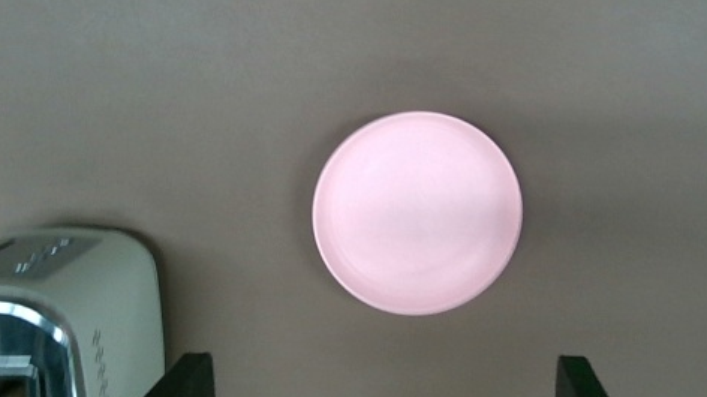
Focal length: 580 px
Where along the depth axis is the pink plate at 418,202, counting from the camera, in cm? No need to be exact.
About 57 cm
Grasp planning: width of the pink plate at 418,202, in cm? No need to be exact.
About 20 cm
